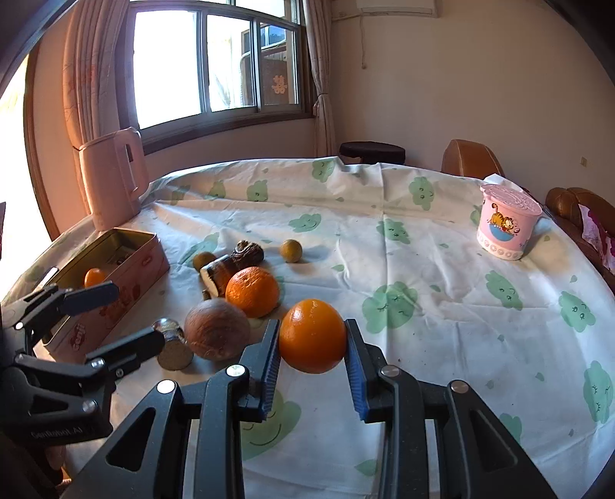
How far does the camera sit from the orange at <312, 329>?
0.101m
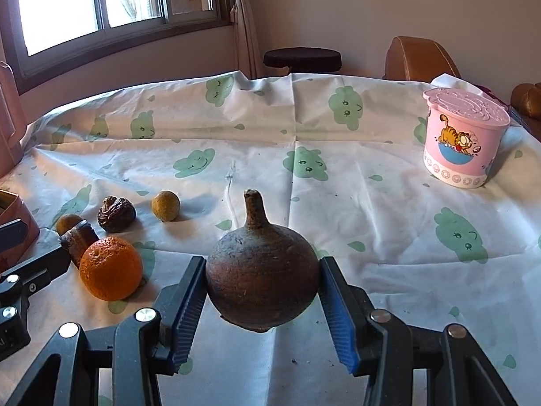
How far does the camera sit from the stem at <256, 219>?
0.106m
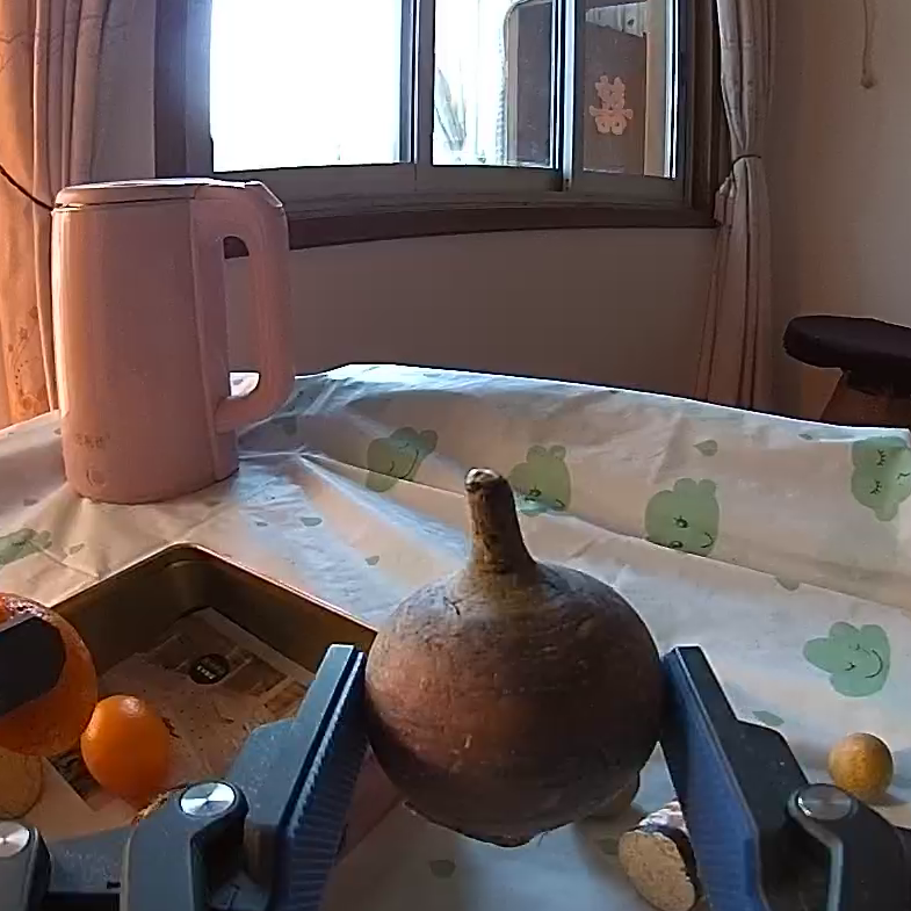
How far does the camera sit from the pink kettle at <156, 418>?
0.435m
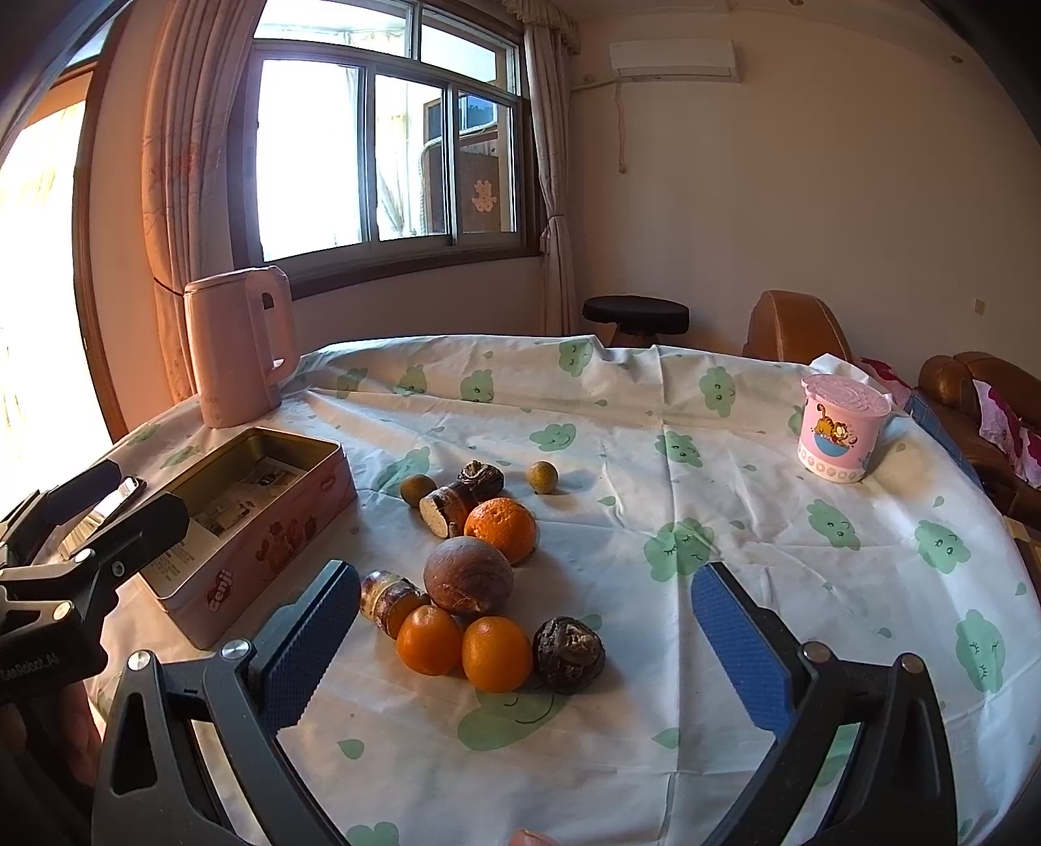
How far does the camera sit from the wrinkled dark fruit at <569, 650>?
0.171m
